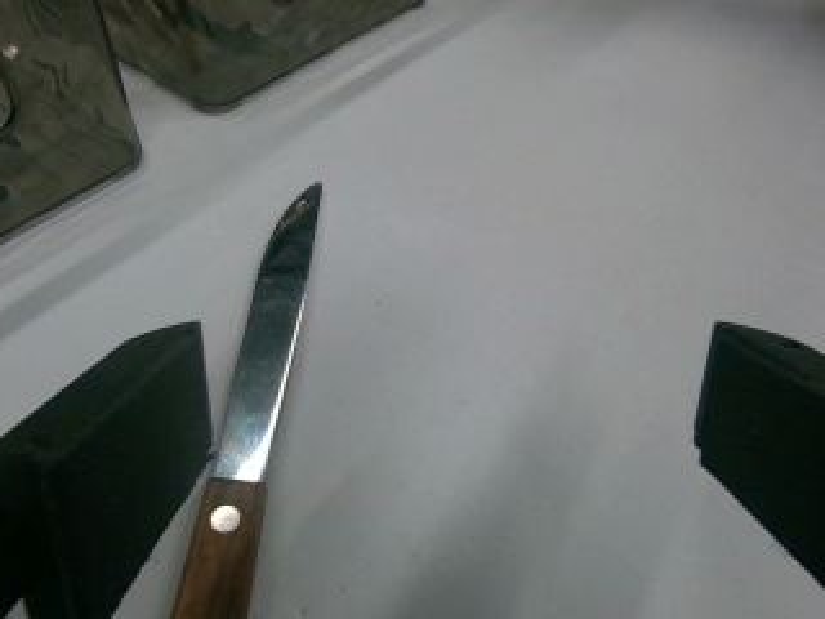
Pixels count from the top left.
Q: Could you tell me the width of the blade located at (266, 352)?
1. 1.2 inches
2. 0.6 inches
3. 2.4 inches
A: 2.
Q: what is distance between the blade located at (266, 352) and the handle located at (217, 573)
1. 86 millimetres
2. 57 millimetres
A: 2.
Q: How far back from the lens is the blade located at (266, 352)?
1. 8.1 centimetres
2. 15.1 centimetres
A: 2.
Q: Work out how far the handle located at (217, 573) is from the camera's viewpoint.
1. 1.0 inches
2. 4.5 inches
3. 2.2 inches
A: 2.
